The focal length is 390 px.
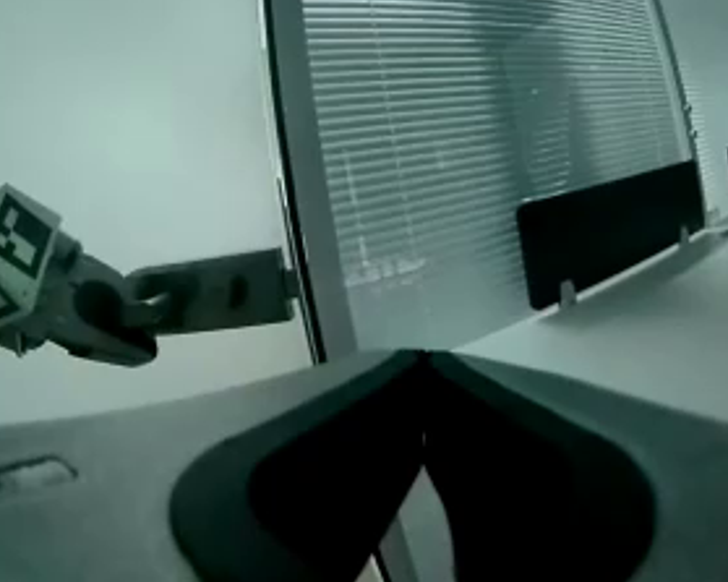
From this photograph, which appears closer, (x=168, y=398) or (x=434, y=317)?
(x=168, y=398)

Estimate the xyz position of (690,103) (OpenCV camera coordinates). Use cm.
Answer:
(106.5, -53.9, 90.7)

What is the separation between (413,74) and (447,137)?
14.1cm

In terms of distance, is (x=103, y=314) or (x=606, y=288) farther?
(x=606, y=288)

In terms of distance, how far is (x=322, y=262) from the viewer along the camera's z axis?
65.7 centimetres

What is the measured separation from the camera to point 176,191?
1.931ft

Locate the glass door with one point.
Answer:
[58,3]

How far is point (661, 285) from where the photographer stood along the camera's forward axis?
73.3 centimetres

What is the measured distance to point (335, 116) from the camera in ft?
2.085

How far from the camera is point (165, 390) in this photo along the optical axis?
643 millimetres

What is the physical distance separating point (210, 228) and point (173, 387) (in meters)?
0.263

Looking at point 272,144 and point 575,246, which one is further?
point 575,246

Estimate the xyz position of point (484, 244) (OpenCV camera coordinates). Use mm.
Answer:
(238, -87, 765)

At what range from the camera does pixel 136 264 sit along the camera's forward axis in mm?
595

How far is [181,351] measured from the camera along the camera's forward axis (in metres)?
0.639

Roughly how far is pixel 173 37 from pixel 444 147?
52.9cm

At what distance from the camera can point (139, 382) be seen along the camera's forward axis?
24.78 inches

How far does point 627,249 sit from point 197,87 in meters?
0.988
